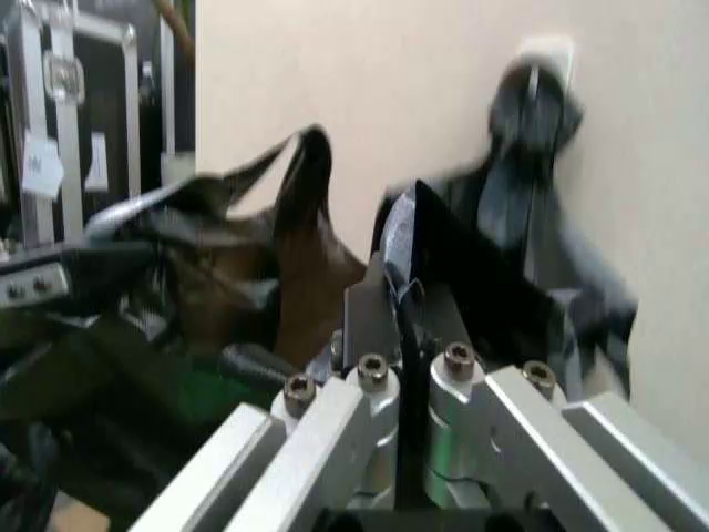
**Question:** Would you say the point at column 605, row 241 lies more than 80 cm from where the camera is? Yes or no?
**Answer:** No

**Question:** From this vantage point, how far off is the point at column 522, row 213? Use cm. Number only.
**Answer:** 33.8

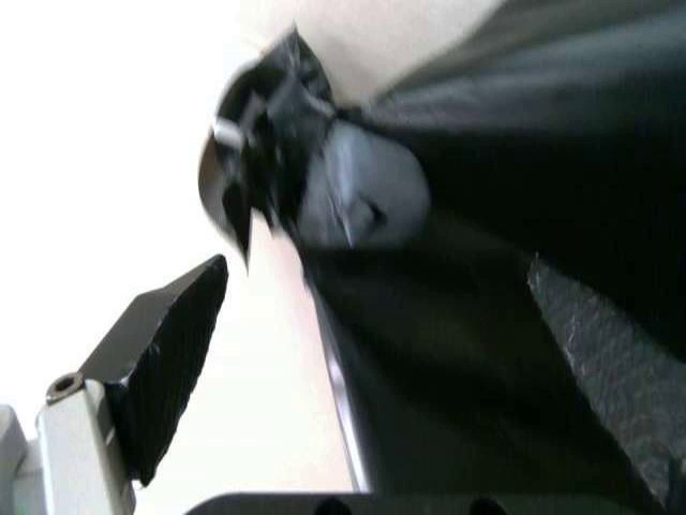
**Question:** Would you say the point at column 245, row 428 lies more than 70 cm from where the camera is? Yes or no?
**Answer:** No

**Question:** From this vantage point, how far off is the point at column 188, row 58? Use cm. Number only.
**Answer:** 20.7

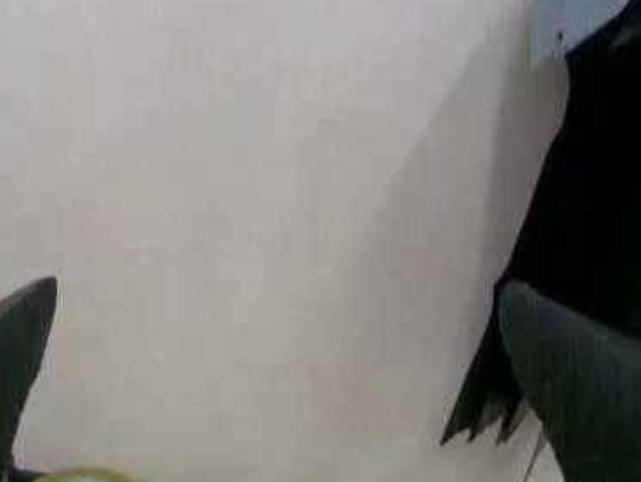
**Question:** Would you say the point at column 6, row 54 lies more than 28 cm from where the camera is? Yes or no?
**Answer:** Yes

**Question:** From this vantage point, how far off is the point at column 19, row 82? Use cm. Number only.
**Answer:** 45.7

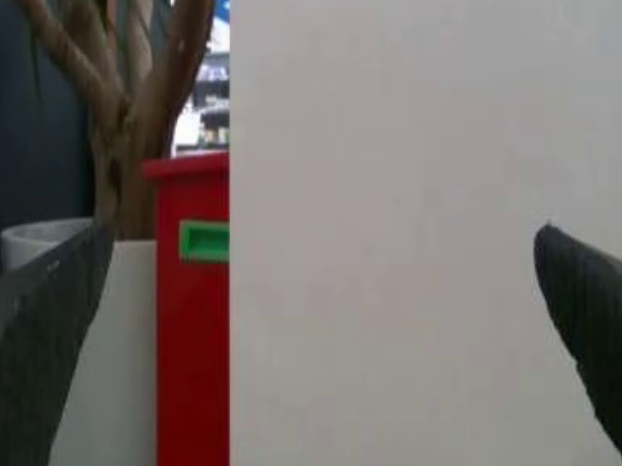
**Question:** Would you say the point at column 289, row 166 lies more than 100 cm from where the camera is? Yes or no?
**Answer:** No

**Question:** From this vantage point, how far off is the point at column 43, row 76? Use cm. Number only.
**Answer:** 107.4

